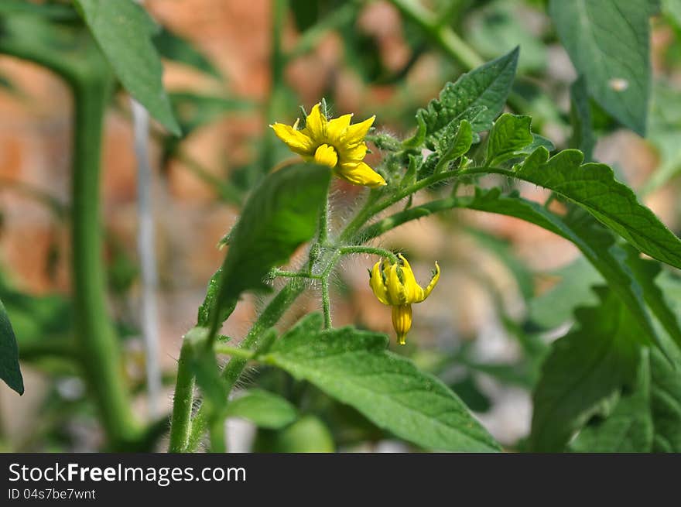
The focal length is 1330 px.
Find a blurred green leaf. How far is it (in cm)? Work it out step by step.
Location: (378, 385)
Edge pixels: (285, 334), (497, 448)
Size in the image = sqrt((497 - 285)^2 + (448 - 334)^2) = 241 px
True size: about 3.9 cm
Distance from the camera = focal length * true size / size in the image = 1330 * 3.9 / 241 = 21.5 cm
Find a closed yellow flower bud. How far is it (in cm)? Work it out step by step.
Location: (399, 291)
Edge pixels: (398, 255), (404, 344)
Size in the image = sqrt((404 - 398)^2 + (344 - 255)^2) = 89 px
True size: about 1.6 cm
Distance from the camera = focal length * true size / size in the image = 1330 * 1.6 / 89 = 23.9 cm
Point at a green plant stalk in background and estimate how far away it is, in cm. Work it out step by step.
Location: (93, 264)
Edge pixels: (83, 78), (114, 447)
Size in the image = sqrt((114 - 83)^2 + (447 - 78)^2) = 370 px
True size: about 11.5 cm
Distance from the camera = focal length * true size / size in the image = 1330 * 11.5 / 370 = 41.3 cm
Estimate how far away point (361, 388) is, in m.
0.21
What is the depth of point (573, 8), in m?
0.29
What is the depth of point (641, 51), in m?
0.28
